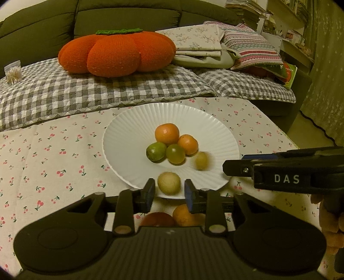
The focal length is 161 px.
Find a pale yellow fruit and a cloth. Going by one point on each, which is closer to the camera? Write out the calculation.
Pale yellow fruit: at (169, 183), depth ≈ 14.7 cm
Cloth: at (161, 206), depth ≈ 19.9 cm
Depths: 14.7 < 19.9
Answer: pale yellow fruit
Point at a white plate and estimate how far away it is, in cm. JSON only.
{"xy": [129, 137], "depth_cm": 25.7}
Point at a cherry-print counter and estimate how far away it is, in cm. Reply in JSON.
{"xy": [53, 155], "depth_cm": 23.0}
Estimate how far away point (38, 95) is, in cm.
27.6
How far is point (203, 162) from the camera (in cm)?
21.8
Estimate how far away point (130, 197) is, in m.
0.091
